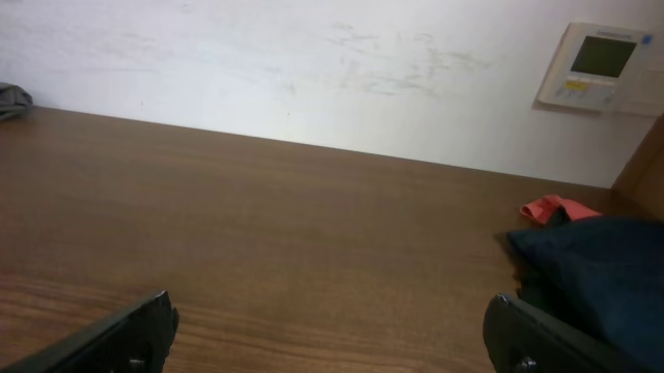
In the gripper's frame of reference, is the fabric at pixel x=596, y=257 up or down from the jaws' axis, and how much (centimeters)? The gripper should go 14.8 cm down.
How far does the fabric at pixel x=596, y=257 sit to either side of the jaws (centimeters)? Estimate: 28.6 cm to the right.
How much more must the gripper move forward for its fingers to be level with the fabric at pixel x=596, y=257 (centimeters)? That'd be 22.5 cm.
